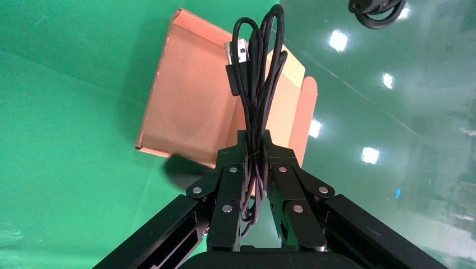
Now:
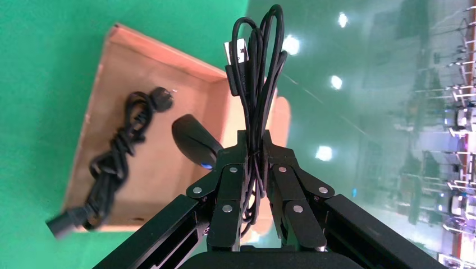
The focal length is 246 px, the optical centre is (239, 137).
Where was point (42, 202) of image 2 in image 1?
[123, 141]
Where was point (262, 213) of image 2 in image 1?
hidden
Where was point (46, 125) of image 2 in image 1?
[128, 85]
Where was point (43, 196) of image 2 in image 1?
[123, 137]
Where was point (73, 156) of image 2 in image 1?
[144, 110]
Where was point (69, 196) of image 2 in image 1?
[140, 140]
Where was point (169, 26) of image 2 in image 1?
[219, 13]
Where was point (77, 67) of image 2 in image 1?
[150, 44]
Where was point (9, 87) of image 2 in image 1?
[108, 56]
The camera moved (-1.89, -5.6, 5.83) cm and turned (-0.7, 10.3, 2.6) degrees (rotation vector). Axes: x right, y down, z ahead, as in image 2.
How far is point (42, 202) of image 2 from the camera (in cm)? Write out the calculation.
In image 1: (123, 141)
Lens distortion: small
Corrected for the turn = (123, 141) rotated by (0.7, -10.3, -2.6) degrees = (64, 145)
Disparity in y = 145 - 202 = -57 px
Pixels from centre = 145 - 137 = 8 px
Depth = (focal length · move down - pixels from centre · move ahead) / disparity = (246 · (-5.6) - 8 · 5.83) / (-57) = (-1377.6 - 46.64) / (-57) = -1424.24 / (-57) = 25.0 cm
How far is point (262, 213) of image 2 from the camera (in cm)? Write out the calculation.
In image 1: hidden, so can't triangulate
Estimated depth ≈ 44.8 cm
